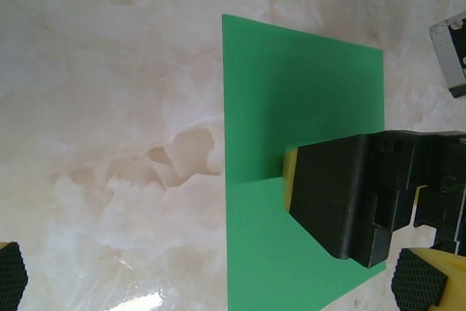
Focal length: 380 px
The fingertips would draw even with the sheet at <289, 103> after a forward move of 153 mm.
The side of the gripper that the sheet at <289, 103> is on is the right.
